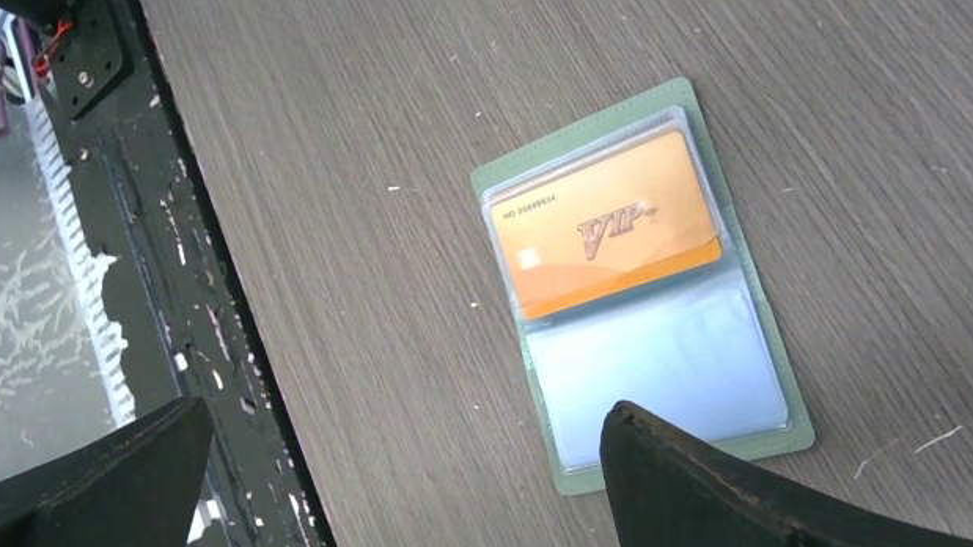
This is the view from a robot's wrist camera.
### Any idea how wide the orange credit card at <609, 230> is in cm? Number only.
5.7

### how long is the orange credit card at <609, 230> actually, not in the image
Measure in cm. Number only.
8.5

